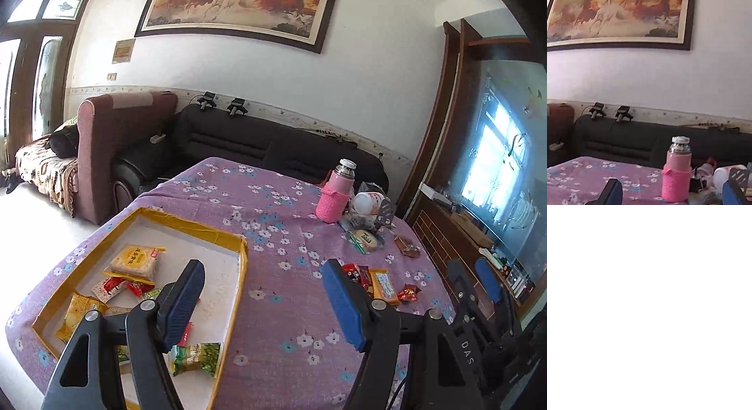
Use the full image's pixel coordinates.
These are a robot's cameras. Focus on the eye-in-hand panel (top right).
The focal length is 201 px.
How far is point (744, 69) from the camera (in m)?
1.75
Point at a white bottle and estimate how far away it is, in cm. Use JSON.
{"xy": [723, 174], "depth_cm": 64.7}
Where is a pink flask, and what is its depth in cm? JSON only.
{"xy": [677, 176], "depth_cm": 53.9}
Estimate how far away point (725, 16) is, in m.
1.72
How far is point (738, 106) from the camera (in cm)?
179.1
